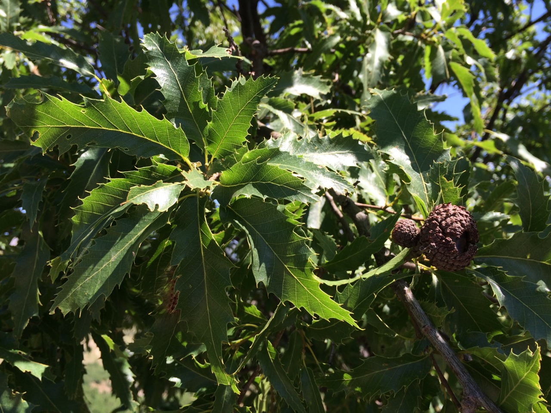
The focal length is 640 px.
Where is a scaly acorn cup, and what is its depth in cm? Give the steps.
Location: (449, 237)
Opposite edges: (448, 204), (450, 270)
Apparent size = sqrt((450 - 448)^2 + (270 - 204)^2) = 66 px
Actual size: about 2.6 cm
Distance from the camera = focal length * actual size / apparent size = 640 * 2.6 / 66 = 25.2 cm
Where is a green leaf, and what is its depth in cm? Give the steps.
Location: (202, 283)
Opposite edges: (186, 198), (221, 383)
Apparent size = sqrt((221 - 186)^2 + (383 - 198)^2) = 188 px
Actual size: about 6.8 cm
Distance from the camera = focal length * actual size / apparent size = 640 * 6.8 / 188 = 23.1 cm
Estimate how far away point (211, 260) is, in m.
0.234
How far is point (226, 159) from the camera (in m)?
0.246
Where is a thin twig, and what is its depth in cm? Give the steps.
Location: (388, 211)
Opposite edges: (355, 202), (424, 220)
Apparent size = sqrt((424 - 355)^2 + (220 - 202)^2) = 71 px
Actual size: about 3.5 cm
Distance from the camera = focal length * actual size / apparent size = 640 * 3.5 / 71 = 31.5 cm
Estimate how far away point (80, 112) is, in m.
0.231
